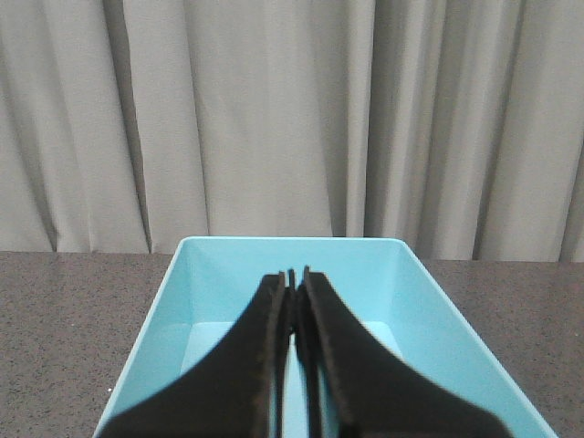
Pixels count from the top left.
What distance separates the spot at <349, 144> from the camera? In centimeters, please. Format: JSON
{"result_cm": 63.6}
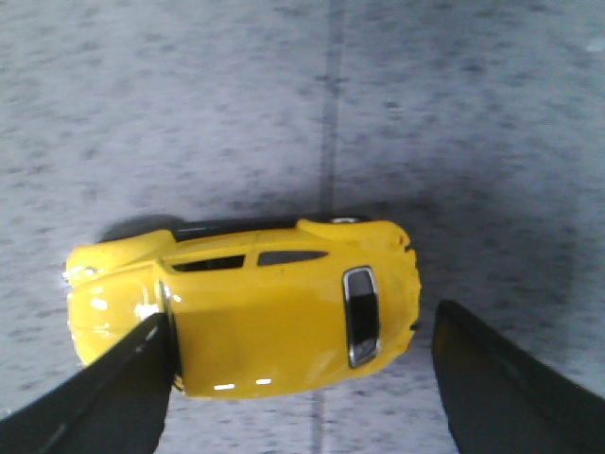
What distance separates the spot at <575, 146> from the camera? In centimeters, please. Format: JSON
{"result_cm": 14.6}
